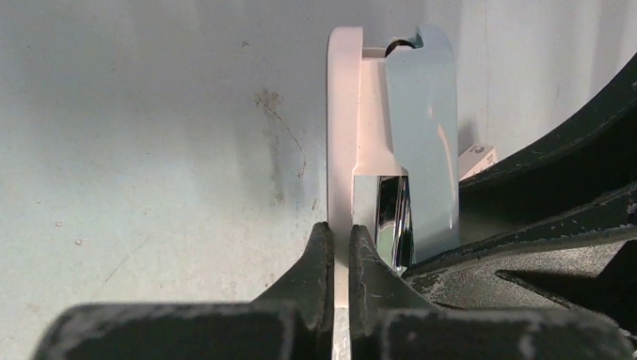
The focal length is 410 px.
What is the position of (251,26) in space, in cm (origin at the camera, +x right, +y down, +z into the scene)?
(-2.5, -5.9, 15.7)

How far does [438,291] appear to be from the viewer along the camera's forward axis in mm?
138

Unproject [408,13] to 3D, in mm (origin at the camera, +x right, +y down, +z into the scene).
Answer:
(47, -86, 207)

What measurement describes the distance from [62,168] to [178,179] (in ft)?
0.115

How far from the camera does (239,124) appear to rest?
6.36 inches

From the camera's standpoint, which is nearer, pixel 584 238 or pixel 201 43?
pixel 584 238

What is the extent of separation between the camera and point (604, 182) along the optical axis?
0.151 metres

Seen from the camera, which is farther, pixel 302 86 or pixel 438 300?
pixel 302 86

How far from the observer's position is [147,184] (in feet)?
0.475

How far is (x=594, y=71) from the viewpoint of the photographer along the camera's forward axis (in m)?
0.373

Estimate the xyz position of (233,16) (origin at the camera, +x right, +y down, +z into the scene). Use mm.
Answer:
(-31, -61, 153)

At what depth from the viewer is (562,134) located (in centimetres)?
15.2

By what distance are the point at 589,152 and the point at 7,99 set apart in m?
0.191

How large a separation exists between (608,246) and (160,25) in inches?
6.33

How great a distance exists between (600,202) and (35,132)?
0.562 ft

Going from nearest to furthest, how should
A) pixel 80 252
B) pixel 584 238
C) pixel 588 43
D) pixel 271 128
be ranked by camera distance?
pixel 584 238
pixel 80 252
pixel 271 128
pixel 588 43

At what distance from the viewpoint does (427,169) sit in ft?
0.409

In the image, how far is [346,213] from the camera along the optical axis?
0.427ft

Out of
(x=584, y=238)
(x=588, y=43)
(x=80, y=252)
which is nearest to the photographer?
(x=584, y=238)

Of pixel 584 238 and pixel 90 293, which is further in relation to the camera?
pixel 90 293

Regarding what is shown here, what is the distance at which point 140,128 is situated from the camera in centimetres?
14.0

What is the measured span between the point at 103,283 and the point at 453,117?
0.419 feet

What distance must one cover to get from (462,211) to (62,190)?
0.141m
